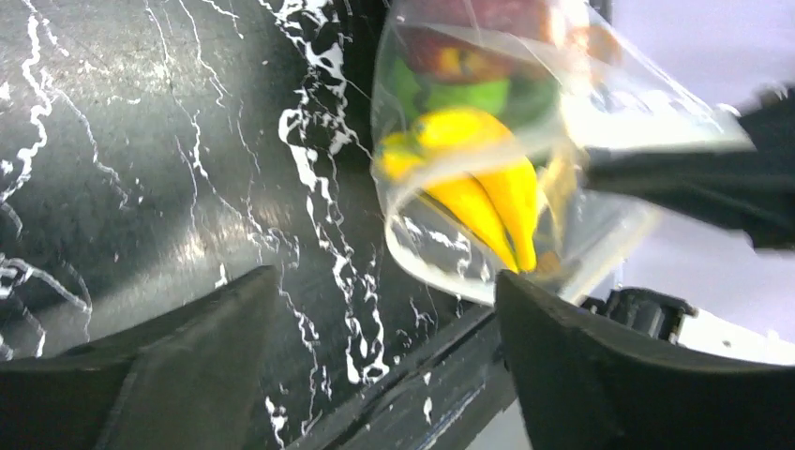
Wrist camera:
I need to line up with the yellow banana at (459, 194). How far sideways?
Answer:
4.9 cm to the right.
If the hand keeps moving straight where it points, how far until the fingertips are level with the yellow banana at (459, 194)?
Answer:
Still 11.1 cm.
